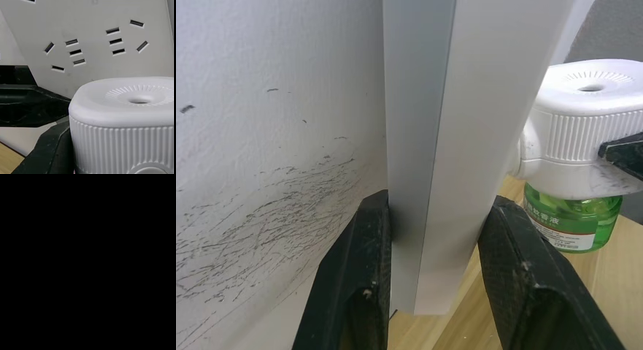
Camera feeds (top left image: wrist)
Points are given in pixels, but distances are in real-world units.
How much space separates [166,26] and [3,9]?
8.6 centimetres

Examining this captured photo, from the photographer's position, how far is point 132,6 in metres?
0.121

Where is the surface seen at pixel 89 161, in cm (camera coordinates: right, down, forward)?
(0.1, 2.5, 7.6)

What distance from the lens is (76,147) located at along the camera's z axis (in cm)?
8.0

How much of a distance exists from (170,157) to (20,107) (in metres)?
0.098

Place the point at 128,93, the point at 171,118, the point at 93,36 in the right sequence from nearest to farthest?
the point at 171,118, the point at 128,93, the point at 93,36

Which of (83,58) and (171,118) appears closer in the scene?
(171,118)

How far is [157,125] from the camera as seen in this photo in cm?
6.6

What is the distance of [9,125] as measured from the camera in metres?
0.149

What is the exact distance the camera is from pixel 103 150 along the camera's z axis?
71 mm

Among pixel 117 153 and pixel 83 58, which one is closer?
pixel 117 153

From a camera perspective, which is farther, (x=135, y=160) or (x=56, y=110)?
(x=56, y=110)

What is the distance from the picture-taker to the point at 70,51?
0.439ft

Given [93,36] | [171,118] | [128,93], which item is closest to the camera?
[171,118]

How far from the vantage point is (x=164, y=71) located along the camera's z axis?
137 mm

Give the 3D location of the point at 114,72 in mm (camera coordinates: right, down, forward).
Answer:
(17, -9, 137)

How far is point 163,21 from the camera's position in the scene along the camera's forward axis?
4.91 inches

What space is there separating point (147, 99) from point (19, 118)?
0.286 ft

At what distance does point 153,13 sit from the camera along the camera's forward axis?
12.3 centimetres

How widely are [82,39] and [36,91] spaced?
40 millimetres

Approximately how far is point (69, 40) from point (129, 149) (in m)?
0.081

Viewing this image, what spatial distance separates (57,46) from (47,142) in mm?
69

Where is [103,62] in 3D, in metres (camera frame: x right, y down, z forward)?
(0.010, -0.014, 0.135)
